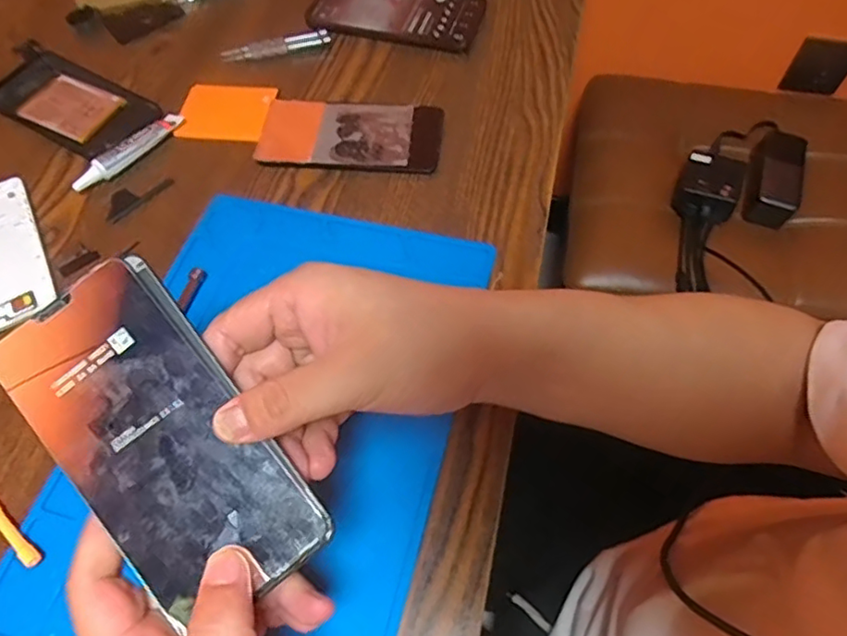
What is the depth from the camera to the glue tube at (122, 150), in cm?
49.1
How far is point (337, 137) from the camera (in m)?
0.490
